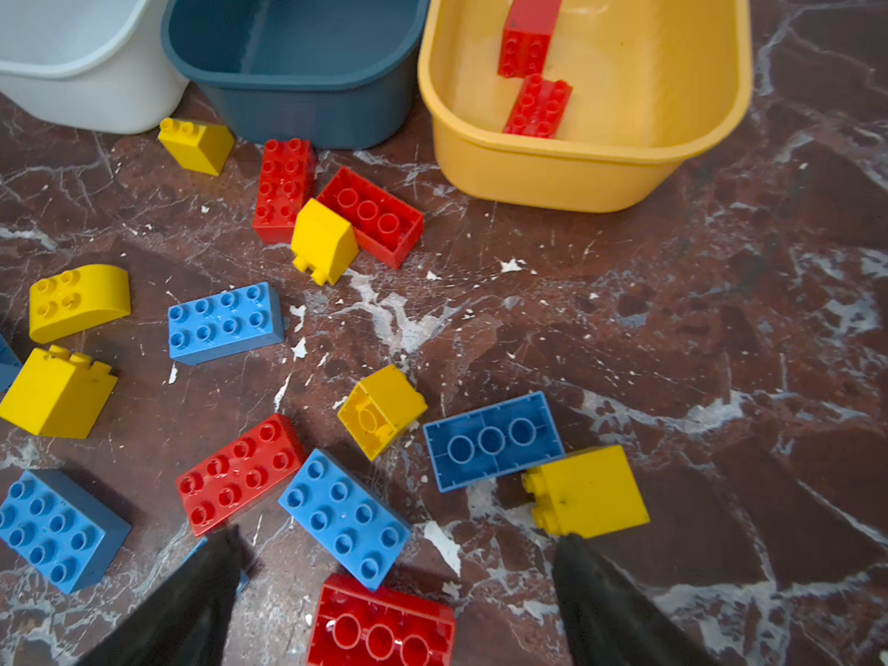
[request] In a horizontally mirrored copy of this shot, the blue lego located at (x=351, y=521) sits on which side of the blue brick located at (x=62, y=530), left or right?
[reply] left
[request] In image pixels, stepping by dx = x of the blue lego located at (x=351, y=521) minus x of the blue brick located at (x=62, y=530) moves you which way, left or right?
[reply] right
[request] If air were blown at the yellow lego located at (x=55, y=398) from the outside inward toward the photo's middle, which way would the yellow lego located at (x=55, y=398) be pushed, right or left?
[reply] right
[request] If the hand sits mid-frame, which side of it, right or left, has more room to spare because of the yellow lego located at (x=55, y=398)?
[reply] right
